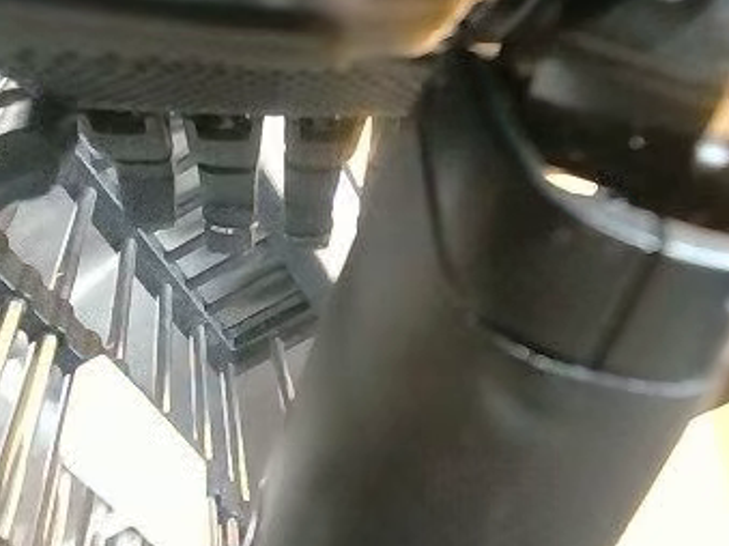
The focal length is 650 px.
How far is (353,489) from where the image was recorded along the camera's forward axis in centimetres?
6.3

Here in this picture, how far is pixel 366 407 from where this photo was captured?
6.1 centimetres

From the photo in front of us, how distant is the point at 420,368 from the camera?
56 mm

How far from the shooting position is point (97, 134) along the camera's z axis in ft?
0.35

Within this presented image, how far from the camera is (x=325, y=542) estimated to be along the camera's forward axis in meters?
0.07

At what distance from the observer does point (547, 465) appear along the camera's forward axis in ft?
0.18

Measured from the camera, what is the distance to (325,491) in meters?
0.07

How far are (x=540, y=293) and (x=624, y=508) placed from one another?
26mm

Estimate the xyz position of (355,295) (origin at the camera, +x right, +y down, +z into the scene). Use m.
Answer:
(-0.001, 0.002, 0.061)

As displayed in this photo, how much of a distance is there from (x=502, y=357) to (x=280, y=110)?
43mm

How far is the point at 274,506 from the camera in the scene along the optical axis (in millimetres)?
74

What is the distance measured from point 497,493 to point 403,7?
4.2 cm

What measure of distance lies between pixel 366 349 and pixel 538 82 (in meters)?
0.03

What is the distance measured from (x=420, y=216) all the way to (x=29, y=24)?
0.133ft

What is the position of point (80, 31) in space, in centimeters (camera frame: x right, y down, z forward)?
(-2.7, -2.3, 6.1)

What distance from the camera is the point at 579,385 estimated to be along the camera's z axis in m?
0.05

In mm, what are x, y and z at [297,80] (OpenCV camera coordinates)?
(-8, -22, 75)
